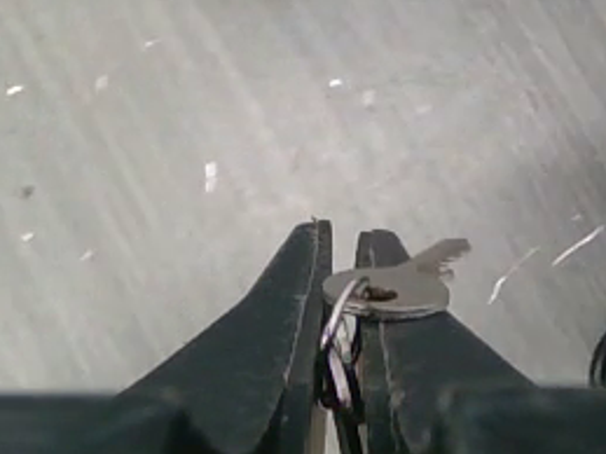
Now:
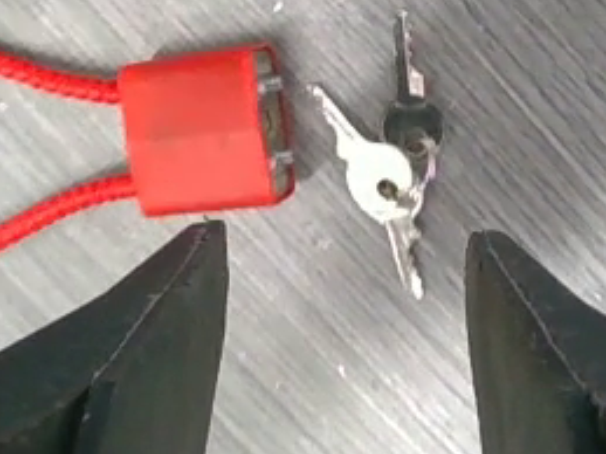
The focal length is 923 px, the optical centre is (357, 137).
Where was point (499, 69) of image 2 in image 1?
out of view
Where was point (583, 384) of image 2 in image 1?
on the gripper
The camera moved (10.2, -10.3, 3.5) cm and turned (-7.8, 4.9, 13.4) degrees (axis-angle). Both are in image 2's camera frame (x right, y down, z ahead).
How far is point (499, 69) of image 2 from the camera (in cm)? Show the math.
In image 1: out of view, so can't triangulate
Estimated depth ≈ 19.4 cm
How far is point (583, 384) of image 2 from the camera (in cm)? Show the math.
In image 1: it moves with the camera, so can't triangulate
Estimated depth ≈ 8.3 cm
